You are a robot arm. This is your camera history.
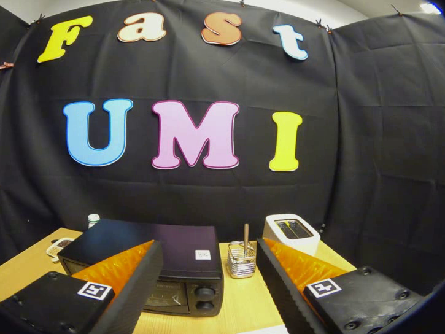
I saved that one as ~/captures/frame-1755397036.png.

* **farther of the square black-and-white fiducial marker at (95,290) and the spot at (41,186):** The spot at (41,186)
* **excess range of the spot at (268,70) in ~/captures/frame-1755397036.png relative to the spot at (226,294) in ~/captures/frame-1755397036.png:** 16.5 inches
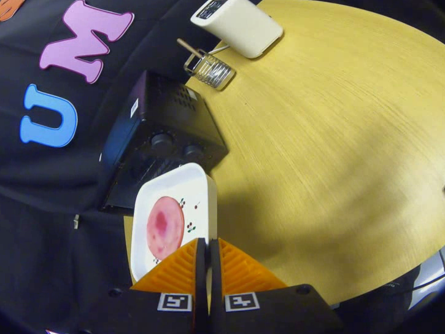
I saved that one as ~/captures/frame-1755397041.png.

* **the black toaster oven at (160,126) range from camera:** 11.7 inches
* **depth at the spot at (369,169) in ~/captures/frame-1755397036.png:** 32.3 inches
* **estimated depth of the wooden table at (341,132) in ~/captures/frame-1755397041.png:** 9.7 inches
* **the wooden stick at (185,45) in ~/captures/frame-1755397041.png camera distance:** 17.4 inches
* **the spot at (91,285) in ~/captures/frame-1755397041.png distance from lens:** 24.5 inches
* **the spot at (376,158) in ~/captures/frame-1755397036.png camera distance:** 30.7 inches
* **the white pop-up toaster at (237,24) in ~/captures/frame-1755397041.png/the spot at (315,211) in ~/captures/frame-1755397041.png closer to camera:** The spot at (315,211) in ~/captures/frame-1755397041.png
